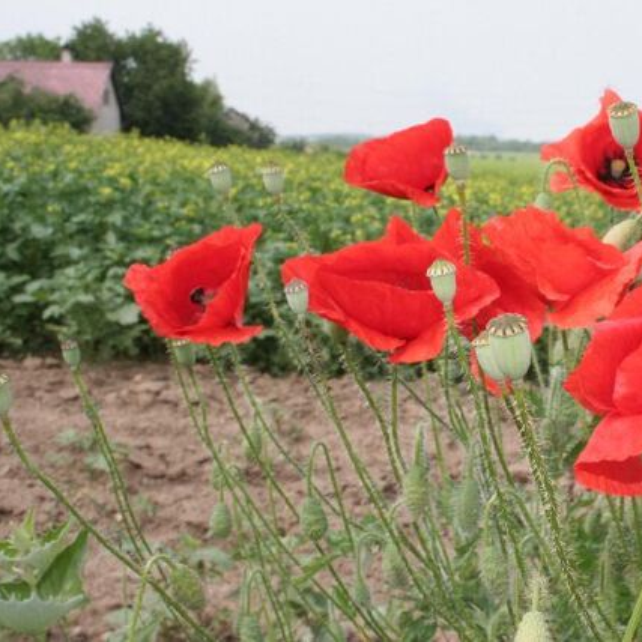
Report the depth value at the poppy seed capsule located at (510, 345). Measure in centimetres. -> The camera is 45.2 centimetres from the poppy seed capsule located at (510, 345).
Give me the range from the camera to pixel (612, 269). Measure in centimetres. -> Around 57.5 centimetres.
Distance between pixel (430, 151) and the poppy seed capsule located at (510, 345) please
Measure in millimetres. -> Around 256 millimetres, point to point.
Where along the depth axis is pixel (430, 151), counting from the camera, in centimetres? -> Roughly 69.2 centimetres.
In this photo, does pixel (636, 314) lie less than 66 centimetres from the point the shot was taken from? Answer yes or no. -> Yes.
